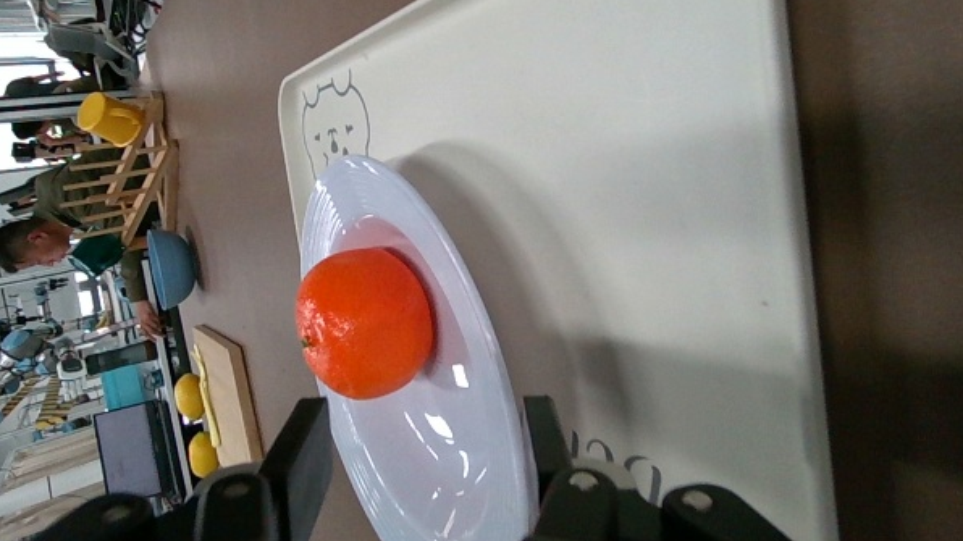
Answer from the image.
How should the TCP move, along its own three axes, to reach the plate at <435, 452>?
Move 0.5 cm to the left, 10.3 cm down and 17.2 cm forward.
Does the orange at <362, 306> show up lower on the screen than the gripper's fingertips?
No.
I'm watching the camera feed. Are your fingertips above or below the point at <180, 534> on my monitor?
The fingertips appear above the point at <180, 534> in the image.
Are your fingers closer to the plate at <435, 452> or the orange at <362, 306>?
It's the orange.
